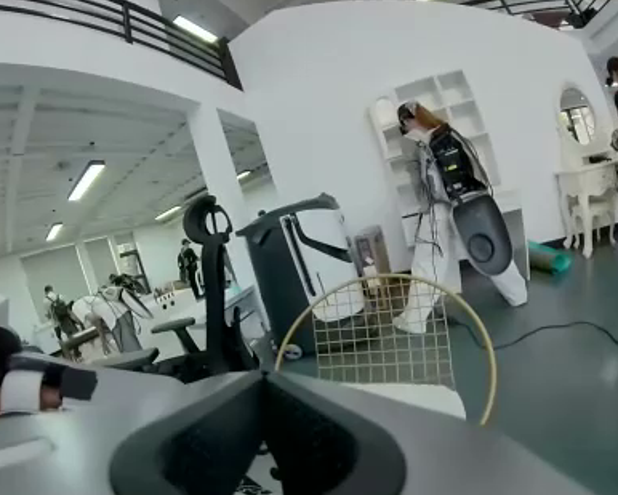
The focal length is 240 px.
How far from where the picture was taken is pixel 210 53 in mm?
2552

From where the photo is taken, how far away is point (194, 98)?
75.39 inches

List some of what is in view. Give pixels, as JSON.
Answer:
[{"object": "chair", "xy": [393, 332]}]

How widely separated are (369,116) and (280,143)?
3.371ft

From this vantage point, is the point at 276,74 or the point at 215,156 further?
the point at 276,74

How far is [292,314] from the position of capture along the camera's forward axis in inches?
61.45

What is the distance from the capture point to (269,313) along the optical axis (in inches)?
62.93

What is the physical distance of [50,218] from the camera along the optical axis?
3138 millimetres

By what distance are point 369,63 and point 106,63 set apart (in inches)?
91.97

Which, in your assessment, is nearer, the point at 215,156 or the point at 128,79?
the point at 128,79

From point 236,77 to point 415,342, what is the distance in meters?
3.479

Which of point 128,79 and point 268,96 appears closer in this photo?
point 128,79

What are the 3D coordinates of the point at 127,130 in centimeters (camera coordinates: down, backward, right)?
(-138.0, -213.4, -201.4)

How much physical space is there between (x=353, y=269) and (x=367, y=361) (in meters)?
0.585

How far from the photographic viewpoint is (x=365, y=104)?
7.394 feet

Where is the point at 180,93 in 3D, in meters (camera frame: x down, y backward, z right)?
(-1.397, -1.758, -1.094)

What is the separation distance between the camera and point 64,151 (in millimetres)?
1801

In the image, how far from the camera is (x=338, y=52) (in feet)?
7.290
